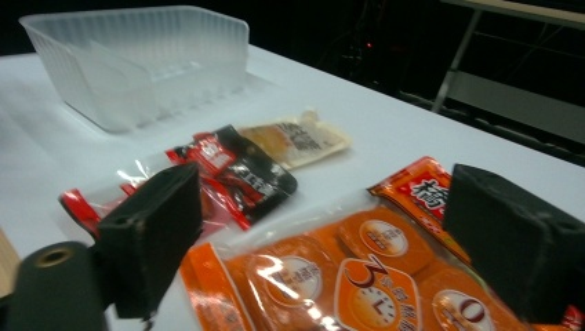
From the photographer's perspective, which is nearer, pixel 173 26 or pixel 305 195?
pixel 305 195

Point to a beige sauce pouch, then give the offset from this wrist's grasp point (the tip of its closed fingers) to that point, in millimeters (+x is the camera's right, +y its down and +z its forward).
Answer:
(304,142), offset (5, -31, 225)

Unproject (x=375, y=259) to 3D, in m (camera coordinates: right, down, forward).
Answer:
(0.058, 0.065, 0.205)

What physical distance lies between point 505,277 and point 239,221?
0.195 metres

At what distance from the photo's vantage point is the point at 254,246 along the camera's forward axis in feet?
0.759

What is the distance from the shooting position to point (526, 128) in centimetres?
176.7

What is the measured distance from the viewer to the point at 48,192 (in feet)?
0.820

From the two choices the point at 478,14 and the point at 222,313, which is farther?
the point at 478,14

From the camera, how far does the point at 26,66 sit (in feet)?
1.444

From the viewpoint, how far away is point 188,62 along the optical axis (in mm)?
503

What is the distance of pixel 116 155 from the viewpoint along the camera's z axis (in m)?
0.300

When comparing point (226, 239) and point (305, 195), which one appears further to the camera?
point (305, 195)

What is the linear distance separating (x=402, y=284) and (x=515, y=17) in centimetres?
185.4

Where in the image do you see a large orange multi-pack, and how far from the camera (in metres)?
(359, 269), 0.196 metres

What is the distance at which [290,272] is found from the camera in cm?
18.9

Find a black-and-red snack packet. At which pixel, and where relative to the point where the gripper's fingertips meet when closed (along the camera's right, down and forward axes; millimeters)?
(236, 168), offset (-59, -3, 161)

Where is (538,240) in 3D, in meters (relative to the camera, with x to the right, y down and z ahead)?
(0.050, 0.015, 0.060)

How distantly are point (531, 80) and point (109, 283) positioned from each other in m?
2.013

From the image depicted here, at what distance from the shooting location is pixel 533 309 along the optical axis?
0.064 meters

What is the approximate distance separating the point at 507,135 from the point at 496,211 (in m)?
2.191

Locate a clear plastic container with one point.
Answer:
[140,62]
